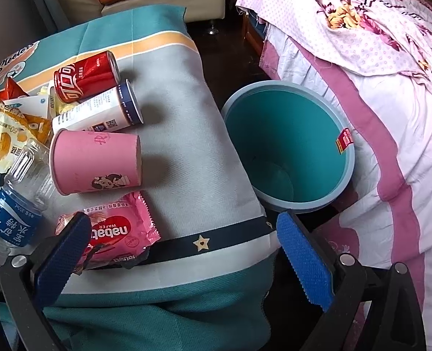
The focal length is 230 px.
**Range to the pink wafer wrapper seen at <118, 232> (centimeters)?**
18.8cm.

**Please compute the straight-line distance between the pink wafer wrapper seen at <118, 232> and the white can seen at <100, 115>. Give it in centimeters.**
13.3cm.

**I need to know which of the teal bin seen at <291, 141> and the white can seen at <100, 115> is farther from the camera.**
The teal bin.

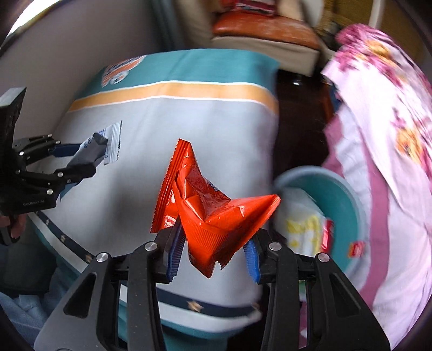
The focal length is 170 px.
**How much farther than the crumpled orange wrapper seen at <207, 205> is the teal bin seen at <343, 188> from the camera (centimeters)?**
15.8cm.

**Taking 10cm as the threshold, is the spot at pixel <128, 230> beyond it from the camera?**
Yes.

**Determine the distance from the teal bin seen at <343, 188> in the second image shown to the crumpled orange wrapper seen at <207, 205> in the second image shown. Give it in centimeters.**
30.1cm.

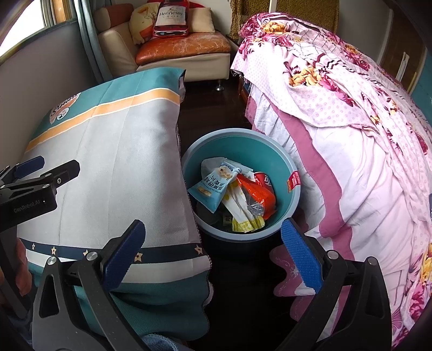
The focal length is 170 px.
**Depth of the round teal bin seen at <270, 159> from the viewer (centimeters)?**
36.8cm.

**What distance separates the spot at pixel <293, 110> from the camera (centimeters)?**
33.7cm.

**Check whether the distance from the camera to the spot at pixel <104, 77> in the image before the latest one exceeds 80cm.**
No.

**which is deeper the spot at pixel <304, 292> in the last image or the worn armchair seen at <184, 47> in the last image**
The worn armchair seen at <184, 47> in the last image.

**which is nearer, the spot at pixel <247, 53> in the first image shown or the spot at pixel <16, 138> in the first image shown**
The spot at pixel <16, 138> in the first image shown.

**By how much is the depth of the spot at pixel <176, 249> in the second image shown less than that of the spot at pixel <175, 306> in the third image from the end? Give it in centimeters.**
11.8cm.

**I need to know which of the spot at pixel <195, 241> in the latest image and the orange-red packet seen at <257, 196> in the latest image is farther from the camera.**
The orange-red packet seen at <257, 196> in the latest image.

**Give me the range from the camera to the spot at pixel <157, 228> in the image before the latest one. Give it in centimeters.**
13.1cm.

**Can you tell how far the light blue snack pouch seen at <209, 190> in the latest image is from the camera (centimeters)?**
32.2cm.

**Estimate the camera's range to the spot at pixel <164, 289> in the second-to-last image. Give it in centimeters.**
16.9cm.

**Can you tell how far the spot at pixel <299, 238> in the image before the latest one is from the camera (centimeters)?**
26.5cm.

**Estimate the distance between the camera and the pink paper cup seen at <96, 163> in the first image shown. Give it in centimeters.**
18.5cm.

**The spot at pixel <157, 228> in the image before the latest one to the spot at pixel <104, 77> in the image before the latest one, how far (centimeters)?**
53.9cm.

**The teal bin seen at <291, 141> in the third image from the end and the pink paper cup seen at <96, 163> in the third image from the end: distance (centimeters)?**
41.7cm.

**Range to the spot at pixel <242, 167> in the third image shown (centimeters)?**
40.0cm.

